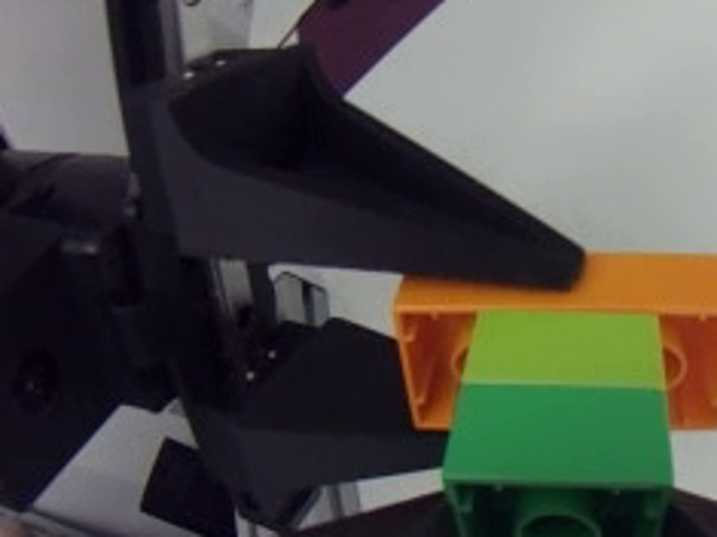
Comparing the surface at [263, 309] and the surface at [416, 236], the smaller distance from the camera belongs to the surface at [416, 236].
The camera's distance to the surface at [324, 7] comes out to 78.4 cm.
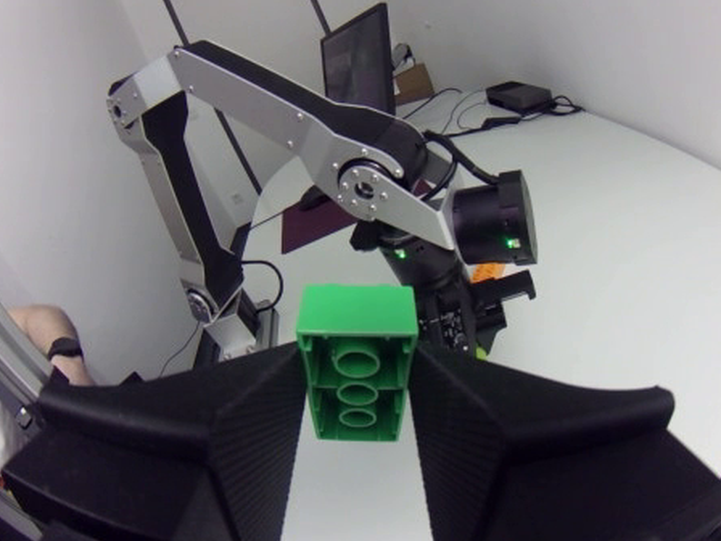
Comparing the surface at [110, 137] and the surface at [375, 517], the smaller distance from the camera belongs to the surface at [375, 517].
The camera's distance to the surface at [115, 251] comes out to 151.6 cm.
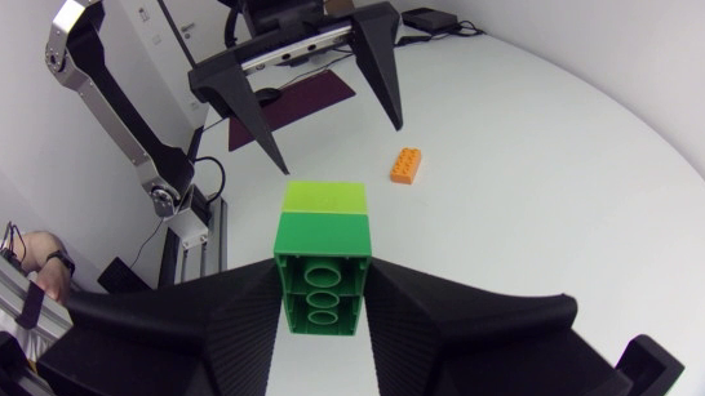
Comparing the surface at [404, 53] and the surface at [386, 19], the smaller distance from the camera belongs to the surface at [386, 19].
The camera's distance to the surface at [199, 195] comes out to 44.9 cm.
